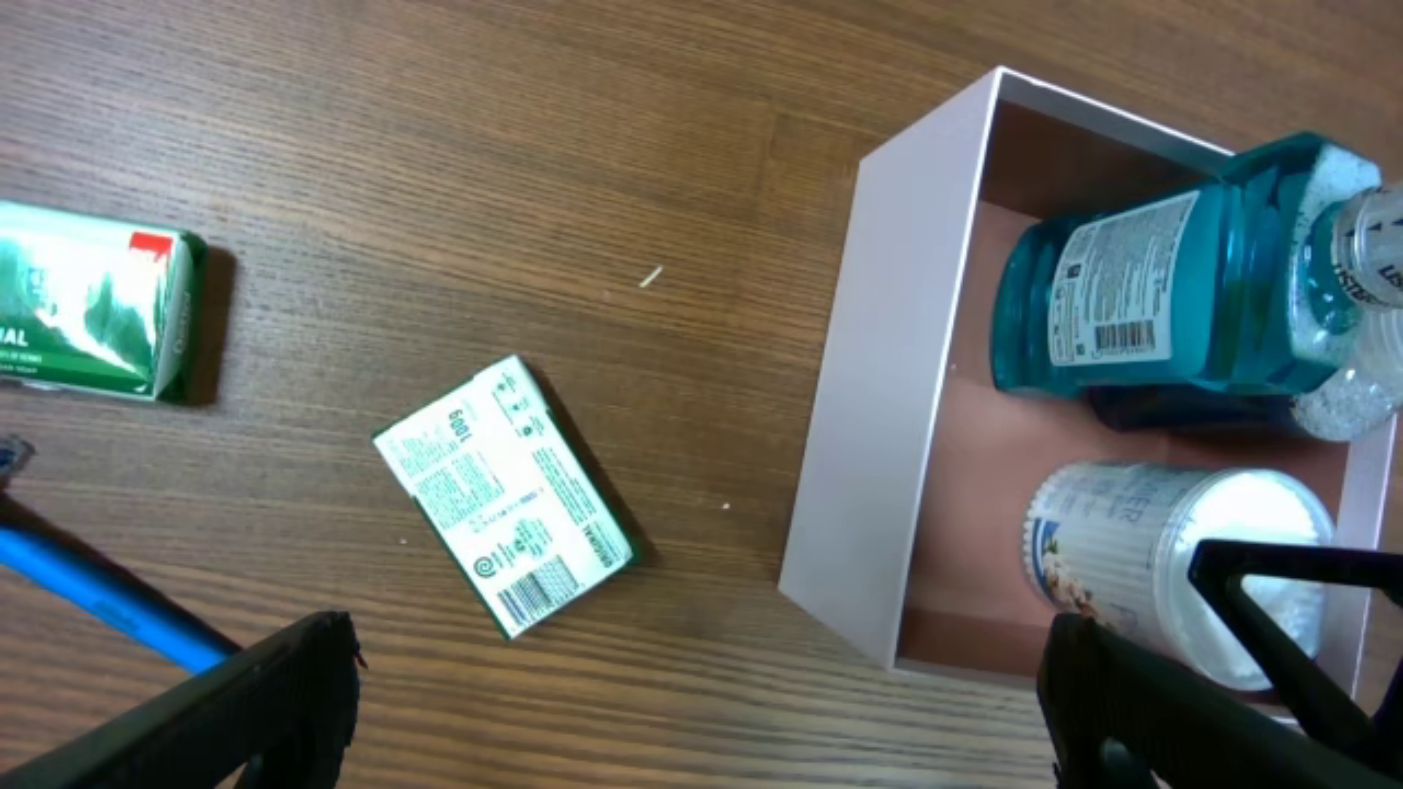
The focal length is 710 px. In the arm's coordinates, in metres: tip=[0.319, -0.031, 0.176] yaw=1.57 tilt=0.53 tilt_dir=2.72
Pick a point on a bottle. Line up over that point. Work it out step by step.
Bottle: pixel (1206, 288)
Going straight down, the gripper lands at: (593, 500)
Offset right in the image: about 0.181 m
Offset up in the image: about 0.072 m
Image right, in the arm's axes = (cos(yaw), sin(yaw)) = (cos(1.57), sin(1.57)) = (0.001, 1.000)
Image up, in the arm's axes = (-sin(yaw), cos(yaw)) = (-1.000, 0.001)
Move = offset right * image right + offset up * image up = 0.181 * (0.001, 1.000) + 0.072 * (-1.000, 0.001) = (-0.072, 0.181) m
New position = tip + move = (0.319, -0.031) + (-0.072, 0.181) = (0.247, 0.150) m
Length of the move = sqrt((-0.072)^2 + 0.181^2) = 0.195 m
Lined up before moving (within 0.02 m)? 0.195 >= 0.02, so no
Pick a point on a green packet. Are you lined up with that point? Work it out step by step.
Green packet: pixel (99, 275)
Going straight down, the gripper lands at: (593, 500)
Offset right in the image: about -0.153 m
Offset up in the image: about 0.072 m
Image right, in the arm's axes = (cos(yaw), sin(yaw)) = (cos(1.57), sin(1.57)) = (0.001, 1.000)
Image up, in the arm's axes = (-sin(yaw), cos(yaw)) = (-1.000, 0.001)
Move = offset right * image right + offset up * image up = -0.153 * (0.001, 1.000) + 0.072 * (-1.000, 0.001) = (-0.072, -0.153) m
New position = tip + move = (0.319, -0.031) + (-0.072, -0.153) = (0.247, -0.184) m
Length of the move = sqrt((-0.072)^2 + (-0.153)^2) = 0.169 m
Lined up (within 0.02 m)? 0.169 >= 0.02, so no
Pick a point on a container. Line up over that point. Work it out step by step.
Container: pixel (1123, 516)
Going straight down, the gripper lands at: (593, 500)
Offset right in the image: about 0.201 m
Offset up in the image: about -0.006 m
Image right, in the arm's axes = (cos(yaw), sin(yaw)) = (cos(1.57), sin(1.57)) = (0.001, 1.000)
Image up, in the arm's axes = (-sin(yaw), cos(yaw)) = (-1.000, 0.001)
Move = offset right * image right + offset up * image up = 0.201 * (0.001, 1.000) + (-0.006) * (-1.000, 0.001) = (0.006, 0.201) m
New position = tip + move = (0.319, -0.031) + (0.006, 0.201) = (0.325, 0.170) m
Length of the move = sqrt(0.006^2 + 0.201^2) = 0.201 m
Lined up before moving (within 0.02 m)? 0.201 >= 0.02, so no
